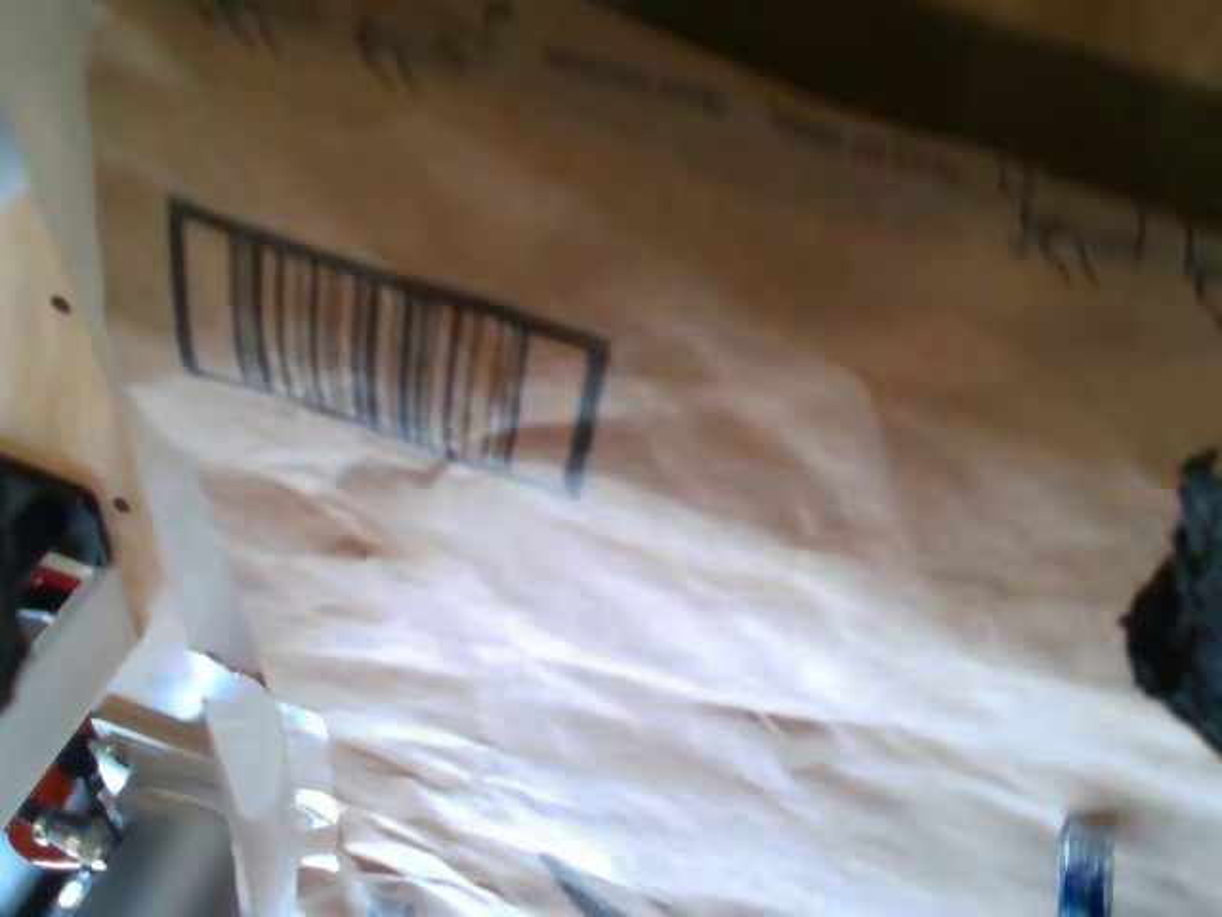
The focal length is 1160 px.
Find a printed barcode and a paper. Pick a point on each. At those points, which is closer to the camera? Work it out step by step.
Printed barcode: at (384, 352), depth ≈ 19.2 cm
Paper: at (726, 575), depth ≈ 21.4 cm
Comparison: 19.2 < 21.4
Closer: printed barcode
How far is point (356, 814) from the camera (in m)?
0.416
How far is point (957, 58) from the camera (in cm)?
15.3
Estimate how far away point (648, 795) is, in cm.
33.6
